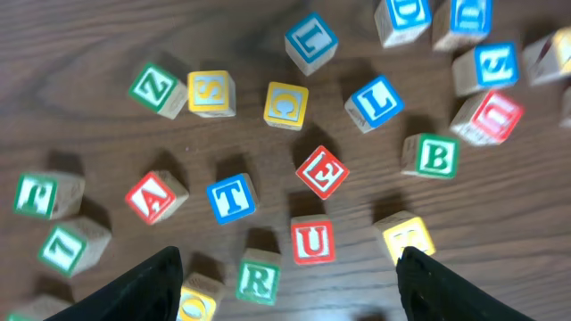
In photo terms, if a rope tied to the blank yellow cube at <401, 231> is pulled rightwards, does the blank yellow cube at <401, 231> move toward the centre or away from the centre? away from the centre
Moving your eyes upward from the bottom of the picture, which do you hit first: the blank yellow cube at <401, 231> or the yellow-faced cube at <286, 101>? the blank yellow cube
To get the yellow-faced cube at <286, 101> sliding away from the blank yellow cube at <401, 231>, which side of it do I hit, left or right, camera view? right
